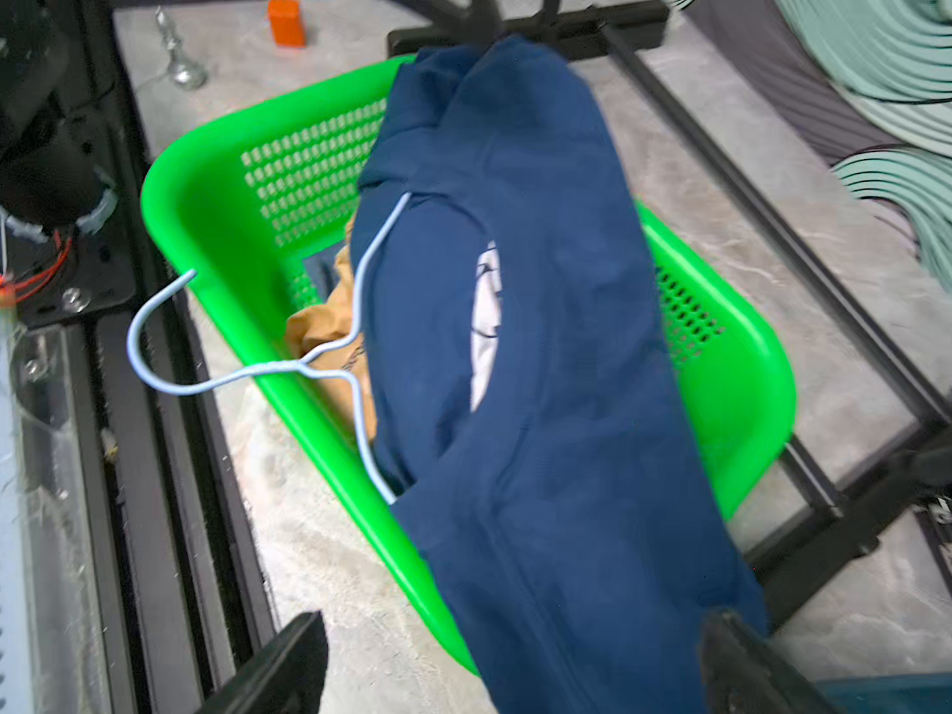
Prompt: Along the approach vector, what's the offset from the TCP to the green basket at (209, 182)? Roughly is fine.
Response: 0.24 metres

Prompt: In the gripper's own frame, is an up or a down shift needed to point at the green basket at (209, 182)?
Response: up

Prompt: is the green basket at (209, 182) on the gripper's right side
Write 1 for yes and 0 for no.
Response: 0

